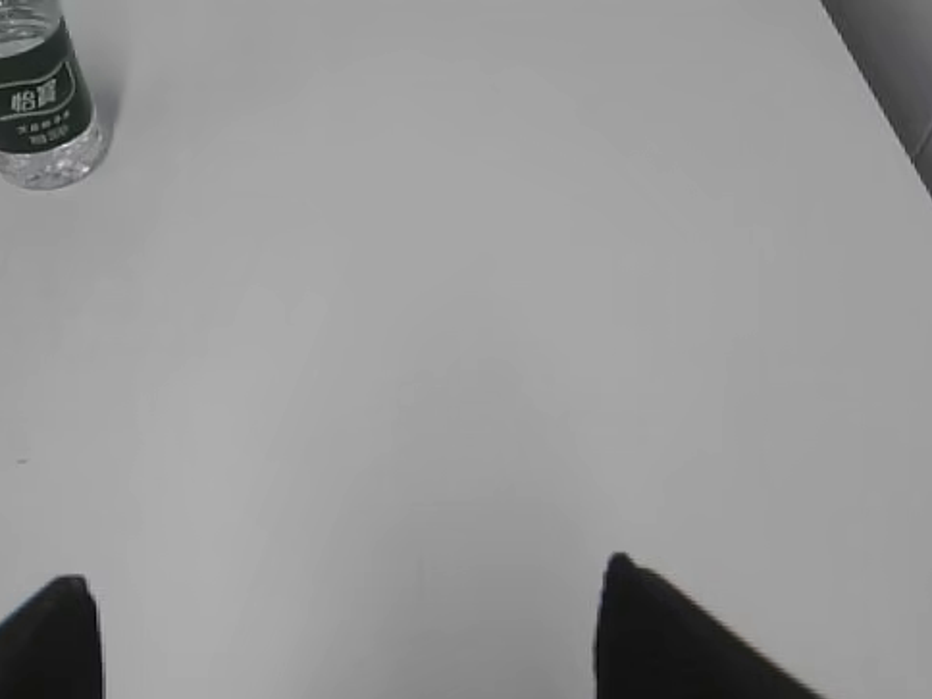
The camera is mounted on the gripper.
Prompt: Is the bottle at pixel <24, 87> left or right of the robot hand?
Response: left

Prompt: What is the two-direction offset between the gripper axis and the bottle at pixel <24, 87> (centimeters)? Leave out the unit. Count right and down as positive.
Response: -14.5, -3.3

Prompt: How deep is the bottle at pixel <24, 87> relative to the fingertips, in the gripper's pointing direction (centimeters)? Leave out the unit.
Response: 38.0

